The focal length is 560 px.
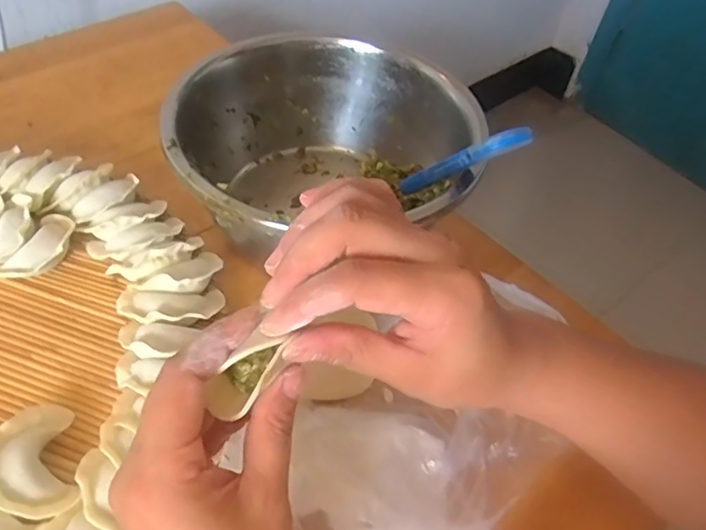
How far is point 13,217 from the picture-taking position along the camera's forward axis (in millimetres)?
380

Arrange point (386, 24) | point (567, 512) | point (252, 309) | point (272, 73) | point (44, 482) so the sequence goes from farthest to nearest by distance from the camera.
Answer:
point (386, 24), point (272, 73), point (567, 512), point (44, 482), point (252, 309)

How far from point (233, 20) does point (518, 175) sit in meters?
0.983

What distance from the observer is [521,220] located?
1.612 meters

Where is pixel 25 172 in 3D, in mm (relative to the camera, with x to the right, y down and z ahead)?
(-242, -68, 406)

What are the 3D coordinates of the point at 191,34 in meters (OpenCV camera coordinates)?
(-0.184, -0.262, 0.631)

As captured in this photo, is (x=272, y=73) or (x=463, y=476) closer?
(x=463, y=476)

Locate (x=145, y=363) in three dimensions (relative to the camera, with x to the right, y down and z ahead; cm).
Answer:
(-12.0, 5.7, 32.1)

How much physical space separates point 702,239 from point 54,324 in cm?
151.5

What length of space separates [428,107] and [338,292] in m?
0.278

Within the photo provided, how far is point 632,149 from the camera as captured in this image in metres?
1.519

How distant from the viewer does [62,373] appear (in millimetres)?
330

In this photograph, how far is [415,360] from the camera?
0.751 ft

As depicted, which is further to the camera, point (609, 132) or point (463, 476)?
point (609, 132)

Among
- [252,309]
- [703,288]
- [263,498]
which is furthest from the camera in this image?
[703,288]

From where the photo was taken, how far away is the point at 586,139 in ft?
5.173

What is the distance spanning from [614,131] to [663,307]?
19.57 inches

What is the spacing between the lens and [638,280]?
1.514 metres

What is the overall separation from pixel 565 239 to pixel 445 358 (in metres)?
1.479

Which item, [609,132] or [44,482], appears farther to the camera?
[609,132]

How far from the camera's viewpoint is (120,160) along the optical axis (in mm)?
480

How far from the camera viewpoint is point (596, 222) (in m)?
1.550

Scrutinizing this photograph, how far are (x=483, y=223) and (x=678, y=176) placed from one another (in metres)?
0.497
